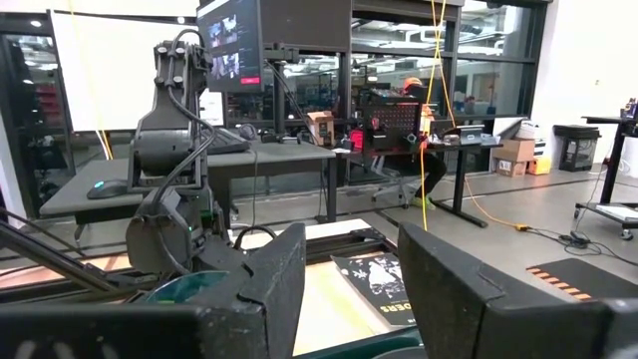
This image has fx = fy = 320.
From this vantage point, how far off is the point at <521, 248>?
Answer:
Roughly 251.4 cm.
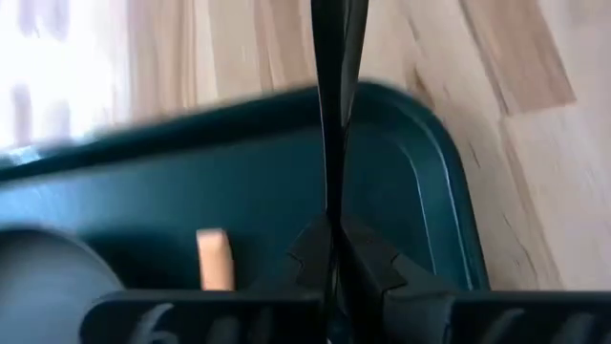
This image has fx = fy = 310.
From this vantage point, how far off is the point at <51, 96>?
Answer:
Roughly 25.7 cm.
